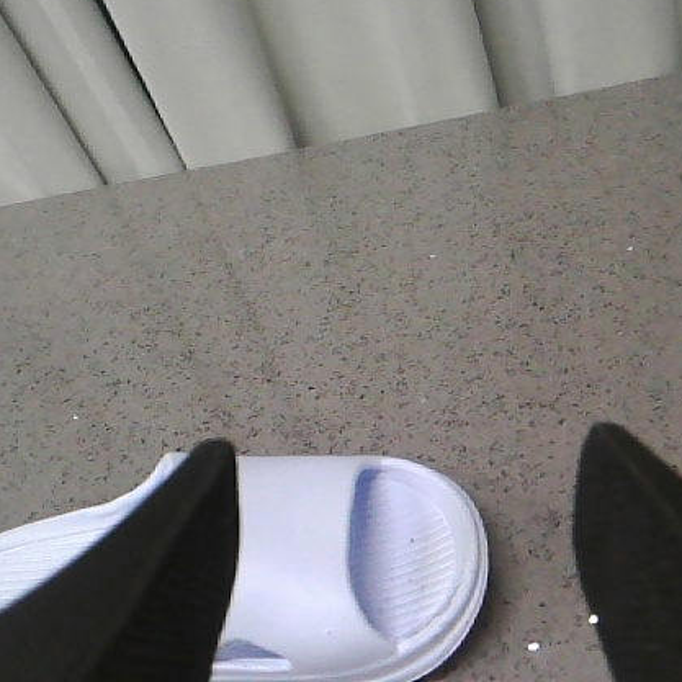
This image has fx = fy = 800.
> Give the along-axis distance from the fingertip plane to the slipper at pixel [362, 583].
Estimated 13.7 cm.
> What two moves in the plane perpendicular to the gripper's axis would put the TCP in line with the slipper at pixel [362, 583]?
The sideways and vertical offset from the gripper's axis to the slipper at pixel [362, 583] is 1.6 cm to the left and 13.9 cm down.
